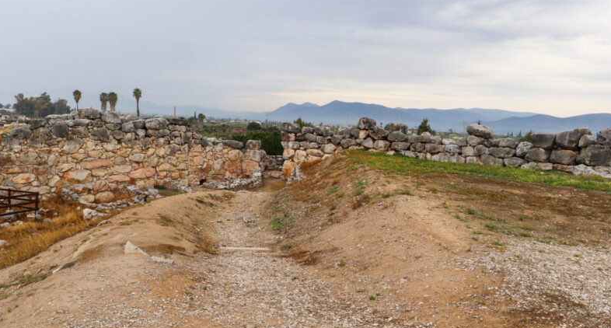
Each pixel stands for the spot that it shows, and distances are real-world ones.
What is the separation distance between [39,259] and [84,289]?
11.3 feet

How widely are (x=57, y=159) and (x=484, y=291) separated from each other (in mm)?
15868

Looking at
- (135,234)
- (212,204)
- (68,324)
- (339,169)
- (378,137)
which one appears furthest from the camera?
(378,137)

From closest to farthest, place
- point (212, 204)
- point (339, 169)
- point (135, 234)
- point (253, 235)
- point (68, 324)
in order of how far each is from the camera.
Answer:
point (68, 324)
point (135, 234)
point (253, 235)
point (212, 204)
point (339, 169)

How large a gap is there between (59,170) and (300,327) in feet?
46.8

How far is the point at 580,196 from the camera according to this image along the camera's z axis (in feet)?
40.4

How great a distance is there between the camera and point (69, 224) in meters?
11.8

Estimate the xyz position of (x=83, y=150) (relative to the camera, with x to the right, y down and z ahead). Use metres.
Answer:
(-9.40, -0.58, 16.03)

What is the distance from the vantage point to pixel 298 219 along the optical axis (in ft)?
40.8

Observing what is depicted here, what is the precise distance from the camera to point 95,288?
567cm

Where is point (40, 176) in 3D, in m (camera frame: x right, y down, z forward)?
(-10.55, 0.51, 14.89)

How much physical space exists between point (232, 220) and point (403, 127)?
1190 centimetres

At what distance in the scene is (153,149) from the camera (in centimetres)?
1785

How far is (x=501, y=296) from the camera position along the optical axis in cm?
609

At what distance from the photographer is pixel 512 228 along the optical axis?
9208mm

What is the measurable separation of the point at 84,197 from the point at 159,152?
12.5 feet

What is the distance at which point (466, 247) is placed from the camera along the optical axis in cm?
786

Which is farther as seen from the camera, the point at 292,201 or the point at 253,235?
the point at 292,201

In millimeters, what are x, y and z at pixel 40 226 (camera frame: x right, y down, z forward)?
(-8217, 1942, 11596)

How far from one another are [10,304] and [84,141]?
473 inches

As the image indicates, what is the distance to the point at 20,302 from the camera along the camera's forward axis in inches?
217

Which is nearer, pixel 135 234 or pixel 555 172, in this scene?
pixel 135 234
